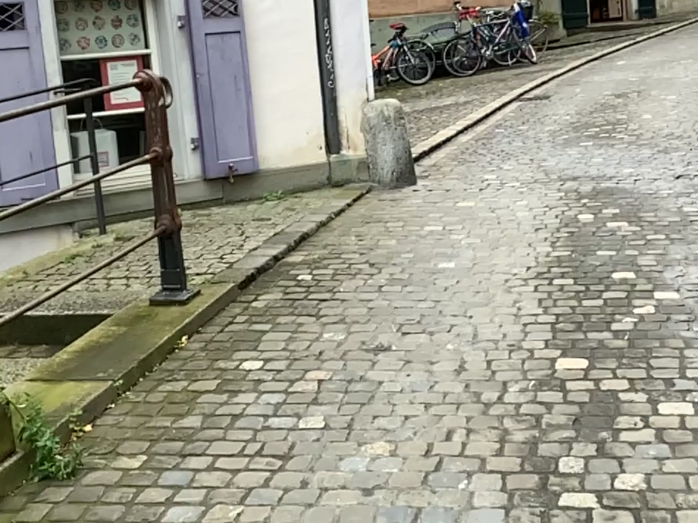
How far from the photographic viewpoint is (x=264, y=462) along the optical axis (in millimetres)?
3483

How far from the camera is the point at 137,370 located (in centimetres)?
429

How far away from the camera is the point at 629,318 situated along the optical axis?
444 centimetres

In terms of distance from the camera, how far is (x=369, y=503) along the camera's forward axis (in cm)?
318

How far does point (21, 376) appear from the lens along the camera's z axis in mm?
3927

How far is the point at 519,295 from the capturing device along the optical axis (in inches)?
191

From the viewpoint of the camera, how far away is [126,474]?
3.48 meters

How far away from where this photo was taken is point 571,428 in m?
3.54

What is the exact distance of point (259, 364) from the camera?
429cm
